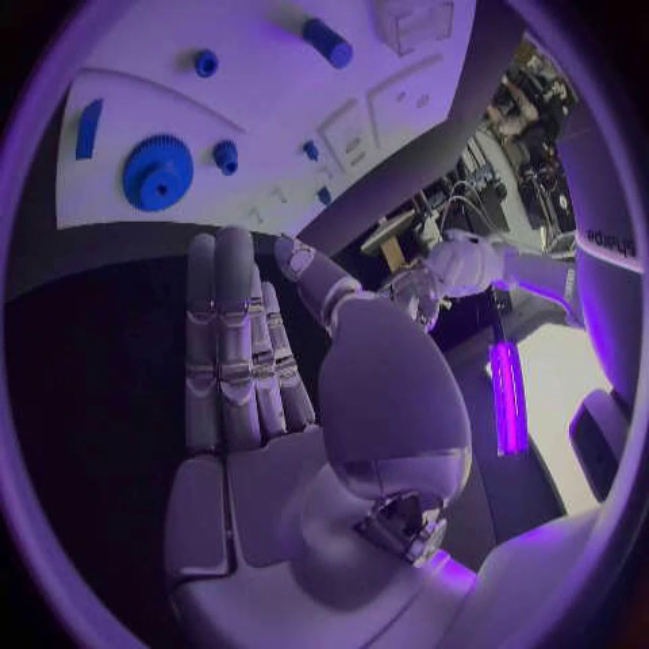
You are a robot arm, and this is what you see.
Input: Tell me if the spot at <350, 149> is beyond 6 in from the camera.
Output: yes
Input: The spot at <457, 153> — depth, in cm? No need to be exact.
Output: 36 cm
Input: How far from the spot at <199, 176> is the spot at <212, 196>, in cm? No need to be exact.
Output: 3 cm
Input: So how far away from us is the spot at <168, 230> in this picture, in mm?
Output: 166 mm
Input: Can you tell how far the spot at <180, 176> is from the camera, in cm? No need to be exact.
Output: 10 cm
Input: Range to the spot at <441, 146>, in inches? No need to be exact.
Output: 12 in
